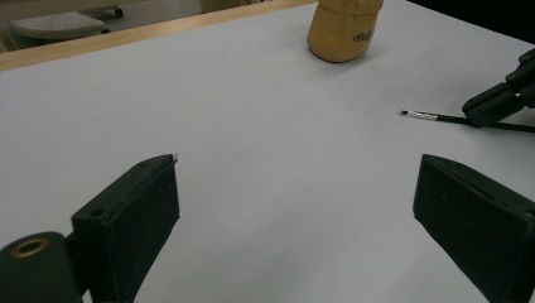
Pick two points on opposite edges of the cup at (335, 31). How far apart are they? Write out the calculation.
Real size ≈ 7.9 cm
Opposite edges: (309, 31), (374, 31)
Apparent size = 374 - 309 = 65 px
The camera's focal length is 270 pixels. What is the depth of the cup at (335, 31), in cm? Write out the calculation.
Distance from the camera = focal length * real size / apparent size = 270 * 7.9 / 65 = 32.8 cm
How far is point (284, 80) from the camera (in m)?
0.315
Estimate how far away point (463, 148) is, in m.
0.252
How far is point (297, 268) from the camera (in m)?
0.167
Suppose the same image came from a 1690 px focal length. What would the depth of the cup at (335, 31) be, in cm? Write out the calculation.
Distance from the camera = focal length * real size / apparent size = 1690 * 7.9 / 65 = 205.4 cm
